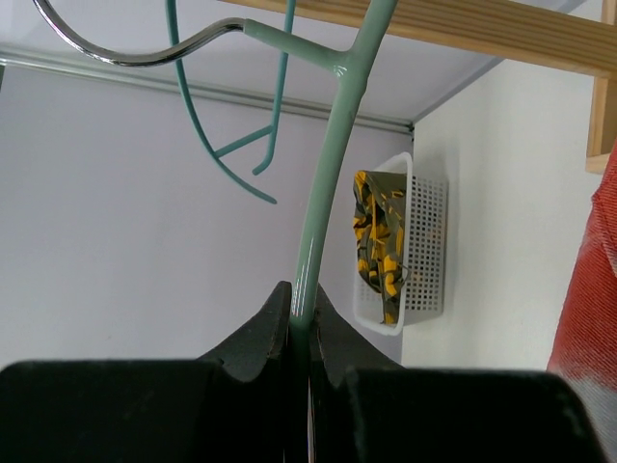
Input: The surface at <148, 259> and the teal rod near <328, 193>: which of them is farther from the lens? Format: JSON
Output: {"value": "surface at <148, 259>"}
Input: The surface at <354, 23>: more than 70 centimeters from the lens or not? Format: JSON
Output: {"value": false}
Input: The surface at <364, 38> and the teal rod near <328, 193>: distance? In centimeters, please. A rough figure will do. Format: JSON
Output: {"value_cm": 4}
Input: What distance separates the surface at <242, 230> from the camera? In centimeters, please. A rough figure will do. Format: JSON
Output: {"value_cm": 88}
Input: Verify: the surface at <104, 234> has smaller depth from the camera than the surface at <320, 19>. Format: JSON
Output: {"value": false}
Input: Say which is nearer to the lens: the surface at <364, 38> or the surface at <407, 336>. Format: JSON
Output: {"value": "surface at <364, 38>"}
